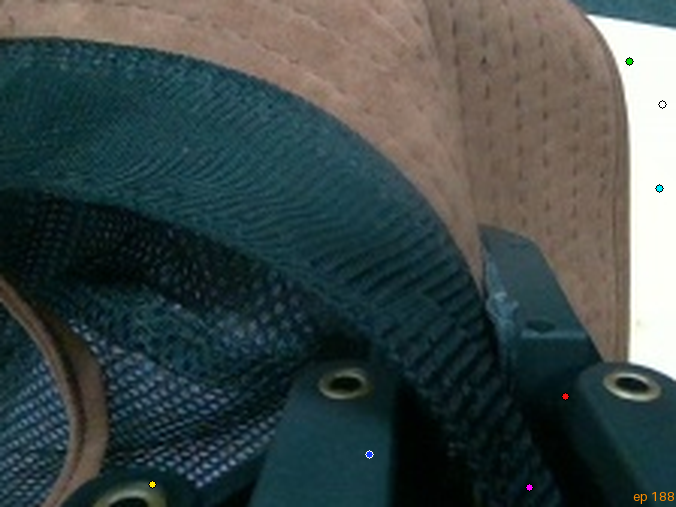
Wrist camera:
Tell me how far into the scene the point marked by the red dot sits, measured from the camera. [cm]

7.4

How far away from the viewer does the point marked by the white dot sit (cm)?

37.2

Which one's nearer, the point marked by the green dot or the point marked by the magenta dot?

point marked by the magenta dot

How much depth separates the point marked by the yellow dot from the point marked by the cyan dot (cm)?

26.4

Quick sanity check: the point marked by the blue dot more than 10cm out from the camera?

no

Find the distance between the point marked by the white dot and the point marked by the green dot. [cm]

4.4

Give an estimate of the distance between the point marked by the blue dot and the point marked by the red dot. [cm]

2.5

